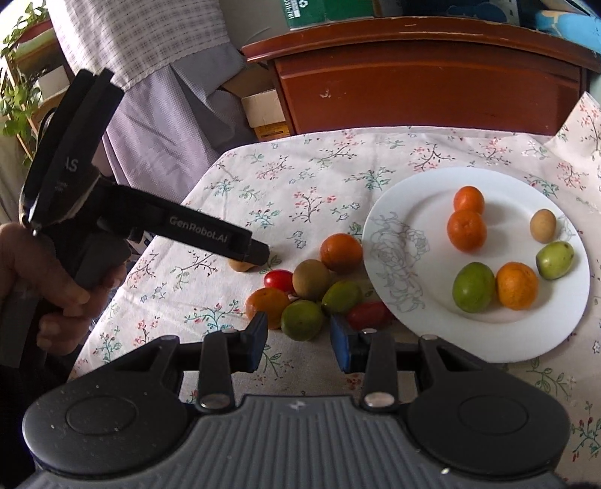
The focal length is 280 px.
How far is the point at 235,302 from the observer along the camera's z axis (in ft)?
0.768

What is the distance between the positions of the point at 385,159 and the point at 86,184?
1.016 ft

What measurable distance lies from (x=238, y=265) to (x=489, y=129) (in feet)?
1.191

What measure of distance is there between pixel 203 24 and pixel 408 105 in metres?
0.481

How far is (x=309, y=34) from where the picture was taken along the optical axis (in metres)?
0.266

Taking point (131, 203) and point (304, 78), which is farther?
point (304, 78)

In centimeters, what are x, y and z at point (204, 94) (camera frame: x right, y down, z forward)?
(-18.4, -31.6, 47.5)

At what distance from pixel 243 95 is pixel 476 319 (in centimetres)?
59.4

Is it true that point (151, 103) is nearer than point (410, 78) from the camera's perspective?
No

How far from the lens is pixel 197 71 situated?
18.34 inches

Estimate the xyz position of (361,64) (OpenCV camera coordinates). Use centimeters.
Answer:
(8.3, -23.8, 29.0)

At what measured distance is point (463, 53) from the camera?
22.5 centimetres

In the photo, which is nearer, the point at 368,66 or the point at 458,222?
the point at 458,222

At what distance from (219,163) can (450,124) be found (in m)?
0.356

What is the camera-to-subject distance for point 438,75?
10.33 inches

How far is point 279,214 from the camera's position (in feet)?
0.994

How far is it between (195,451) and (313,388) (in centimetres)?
13.9

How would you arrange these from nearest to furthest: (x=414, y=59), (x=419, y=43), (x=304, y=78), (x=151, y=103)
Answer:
(x=419, y=43) < (x=414, y=59) < (x=304, y=78) < (x=151, y=103)

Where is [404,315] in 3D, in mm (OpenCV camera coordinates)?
(70, 40, 168)

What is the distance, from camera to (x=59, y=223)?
111 mm

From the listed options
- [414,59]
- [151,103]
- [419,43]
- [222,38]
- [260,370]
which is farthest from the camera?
[222,38]

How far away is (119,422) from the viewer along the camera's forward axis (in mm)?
42

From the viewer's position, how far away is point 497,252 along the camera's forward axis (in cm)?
18.6
